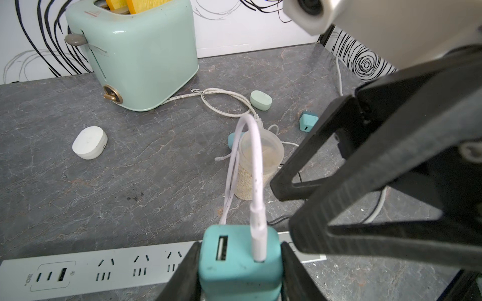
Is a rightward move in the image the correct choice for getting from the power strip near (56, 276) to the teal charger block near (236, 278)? yes
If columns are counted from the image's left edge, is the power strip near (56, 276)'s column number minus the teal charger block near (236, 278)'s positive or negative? negative
